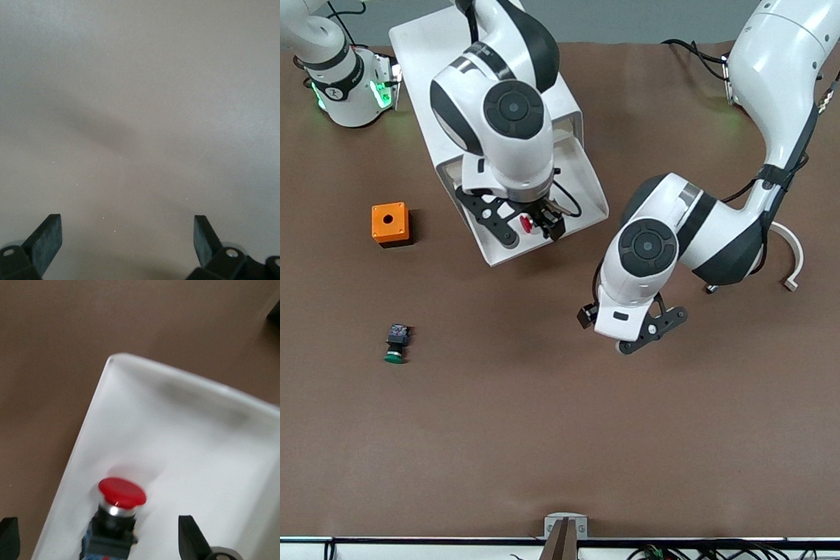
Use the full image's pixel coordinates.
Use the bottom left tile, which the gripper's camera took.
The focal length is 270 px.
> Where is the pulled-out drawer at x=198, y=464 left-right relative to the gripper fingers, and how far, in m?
right by 0.08 m
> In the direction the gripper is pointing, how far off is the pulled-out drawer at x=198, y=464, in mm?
75 mm
